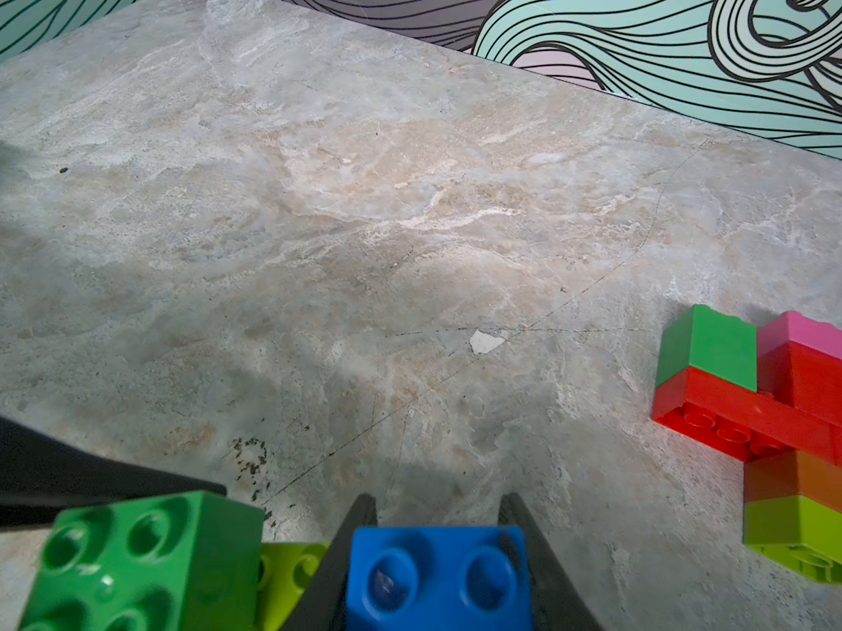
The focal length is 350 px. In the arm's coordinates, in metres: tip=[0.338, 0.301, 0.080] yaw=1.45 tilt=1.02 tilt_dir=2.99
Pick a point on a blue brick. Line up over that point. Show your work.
Blue brick: pixel (438, 579)
Spot straight below the gripper: (432, 514)
Offset right in the image ~ -0.001 m
Offset up in the image ~ -0.012 m
Image right, in the arm's axes = (cos(yaw), sin(yaw)) = (cos(1.45), sin(1.45)) = (0.121, 0.993)
Image up, in the arm's axes = (-sin(yaw), cos(yaw)) = (-0.993, 0.121)
Move = offset right * image right + offset up * image up = -0.001 * (0.121, 0.993) + (-0.012) * (-0.993, 0.121) = (0.012, -0.002) m
Target = tip + move = (0.338, 0.301) + (0.012, -0.002) = (0.350, 0.299) m
Distance to move = sqrt(0.012**2 + (-0.002)**2) = 0.012 m
Already lined up (within 0.02 m)? 0.012 < 0.02, so yes
